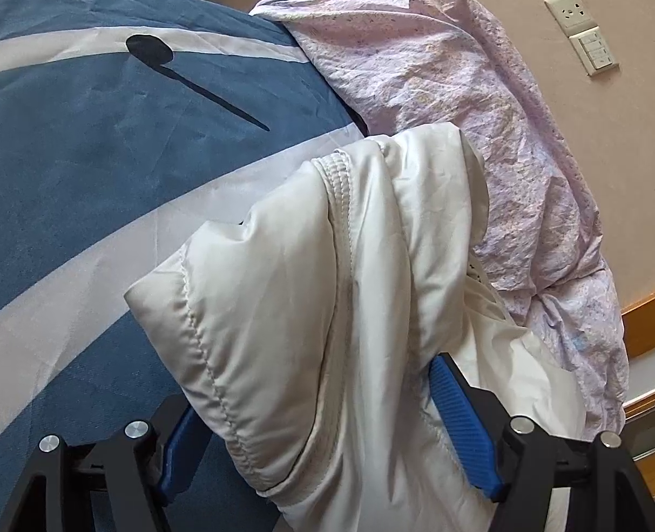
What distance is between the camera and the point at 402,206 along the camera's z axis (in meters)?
0.118

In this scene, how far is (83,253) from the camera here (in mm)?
98

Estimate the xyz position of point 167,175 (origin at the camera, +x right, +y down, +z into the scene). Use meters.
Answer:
(-0.078, -0.044, 0.144)

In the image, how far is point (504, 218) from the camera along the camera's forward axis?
415 mm

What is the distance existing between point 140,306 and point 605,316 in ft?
2.327

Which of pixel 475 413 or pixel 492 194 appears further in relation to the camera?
pixel 492 194

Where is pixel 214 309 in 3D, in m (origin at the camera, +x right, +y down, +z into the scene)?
(-0.028, 0.011, 0.078)

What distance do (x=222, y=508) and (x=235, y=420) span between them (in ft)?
0.186

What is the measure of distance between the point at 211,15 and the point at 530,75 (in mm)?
463

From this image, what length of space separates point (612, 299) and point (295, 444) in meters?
0.690

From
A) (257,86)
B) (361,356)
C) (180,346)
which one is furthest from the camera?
(257,86)

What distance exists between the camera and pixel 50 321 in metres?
0.079

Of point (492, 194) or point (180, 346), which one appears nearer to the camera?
point (180, 346)

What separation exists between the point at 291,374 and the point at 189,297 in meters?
0.034

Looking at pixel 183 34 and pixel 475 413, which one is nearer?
pixel 475 413

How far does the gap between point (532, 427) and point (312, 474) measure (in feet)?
0.219

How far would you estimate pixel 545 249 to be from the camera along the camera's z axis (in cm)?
46.5

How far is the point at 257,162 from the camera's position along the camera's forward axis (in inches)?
8.19

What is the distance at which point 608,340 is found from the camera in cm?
46.5

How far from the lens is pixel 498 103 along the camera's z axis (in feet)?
1.291

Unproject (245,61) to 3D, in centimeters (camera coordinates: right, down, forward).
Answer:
(-7.5, -18.7, 25.4)

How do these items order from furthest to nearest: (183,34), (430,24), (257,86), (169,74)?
(430,24)
(257,86)
(183,34)
(169,74)

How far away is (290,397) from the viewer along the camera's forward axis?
86mm
